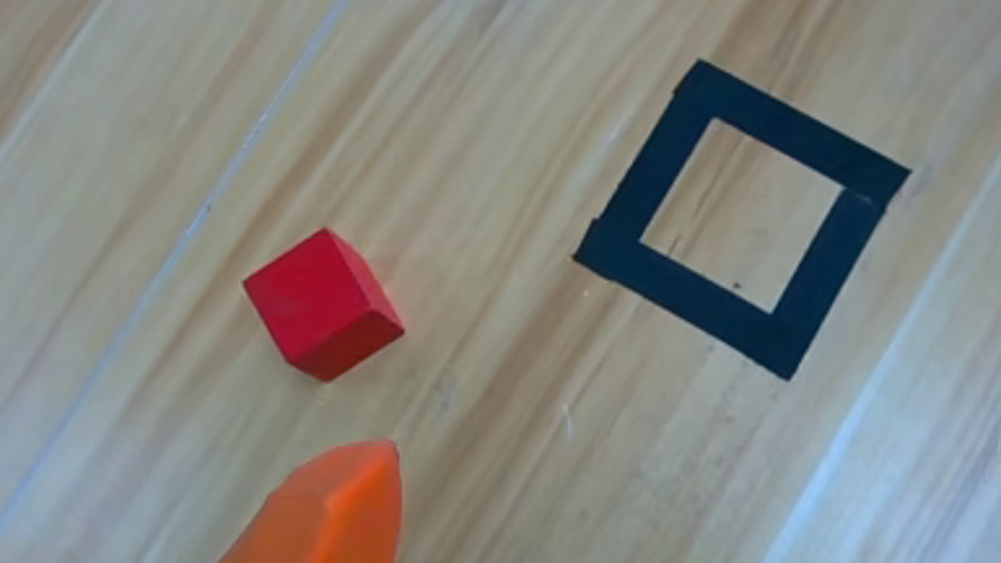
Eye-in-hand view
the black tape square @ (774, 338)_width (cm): 10
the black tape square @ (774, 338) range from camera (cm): 41
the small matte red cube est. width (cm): 4
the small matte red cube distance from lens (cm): 39
